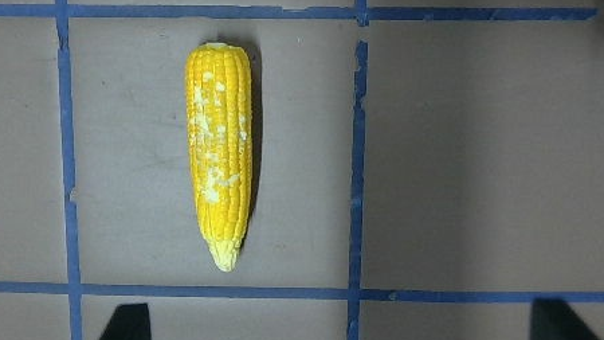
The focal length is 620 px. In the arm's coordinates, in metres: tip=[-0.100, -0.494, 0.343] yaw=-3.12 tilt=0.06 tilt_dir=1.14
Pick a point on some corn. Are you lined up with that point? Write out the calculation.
Corn: pixel (219, 66)
Where the gripper would land: (314, 93)
Error right in the picture ≈ -0.071 m
Error up in the picture ≈ 0.027 m
Picture right, in the arm's axes = (cos(yaw), sin(yaw)) = (cos(-3.12), sin(-3.12)) = (-1.000, -0.022)
Picture up, in the arm's axes = (-sin(yaw), cos(yaw)) = (0.022, -1.000)
Move = error right × picture right + error up × picture up = -0.071 × (-1.000, -0.022) + 0.027 × (0.022, -1.000) = (0.072, -0.025) m
Target = tip + move = (-0.100, -0.494) + (0.072, -0.025) = (-0.028, -0.519) m
Distance to move = √(0.072² + (-0.025)²) = 0.076 m
Lined up (within 0.02 m)? 0.076 ≥ 0.02, so no
